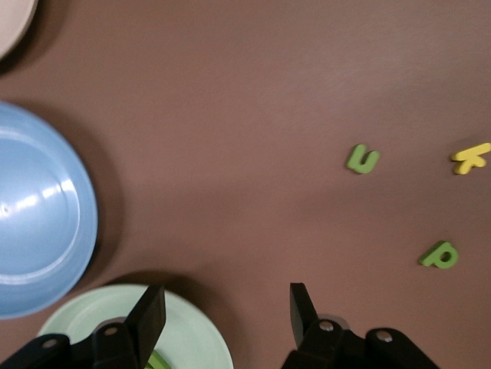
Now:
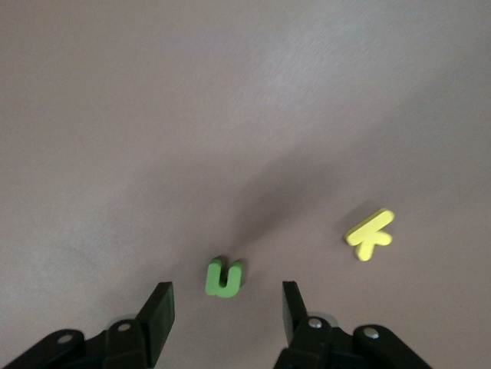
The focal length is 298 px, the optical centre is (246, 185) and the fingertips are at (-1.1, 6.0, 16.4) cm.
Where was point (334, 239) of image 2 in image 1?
[441, 156]
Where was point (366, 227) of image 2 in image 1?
[471, 150]
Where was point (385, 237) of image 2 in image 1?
[481, 160]
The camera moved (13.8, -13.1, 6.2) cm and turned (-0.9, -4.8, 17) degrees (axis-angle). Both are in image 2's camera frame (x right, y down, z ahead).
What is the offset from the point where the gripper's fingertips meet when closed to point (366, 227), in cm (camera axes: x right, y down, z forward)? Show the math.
Match in image 1: (471, 150)
Lens distortion: small
With the camera's turn undone = (471, 150) rotated by (0.9, 4.8, -17) degrees = (491, 70)
Shift in y = 70 - 227 = -157 px
Pixels from centre = 70 - 185 = -115 px
Depth = (focal length · move down - pixels from centre · move ahead) / shift = (298 · (-13.1) - (-115) · 6.2) / (-157) = (-3903.8 - (-713)) / (-157) = -3190.8 / (-157) = 20.3 cm
Right of the camera = (x - centre x) · depth / focal length = (366 - 246) · 20.3 / 298 = 8.2 cm
Down from the camera = (y - centre y) · depth / focal length = (227 - 185) · 20.3 / 298 = 2.9 cm
Offset = (right, down, depth) - fingertips = (8.2, 2.9, 20.3) - (-1.1, 6.0, 16.4) = (9.3, -3.1, 3.9) cm
Between the fingers? no
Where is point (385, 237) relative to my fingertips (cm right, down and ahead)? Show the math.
Match in image 1: (481, 160)
Lens distortion: small
With the camera's turn undone = (481, 160) rotated by (0.9, 4.8, -17) degrees = (505, 77)
Shift in y = 77 - 237 = -160 px
Pixels from centre = 77 - 185 = -108 px
Depth = (focal length · move down - pixels from centre · move ahead) / shift = (298 · (-13.1) - (-108) · 6.2) / (-160) = (-3903.8 - (-669.6)) / (-160) = -3234.2 / (-160) = 20.2 cm
Right of the camera = (x - centre x) · depth / focal length = (385 - 246) · 20.2 / 298 = 9.4 cm
Down from the camera = (y - centre y) · depth / focal length = (237 - 185) · 20.2 / 298 = 3.5 cm
Offset = (right, down, depth) - fingertips = (9.4, 3.5, 20.2) - (-1.1, 6.0, 16.4) = (10.5, -2.5, 3.8) cm
Between the fingers? no
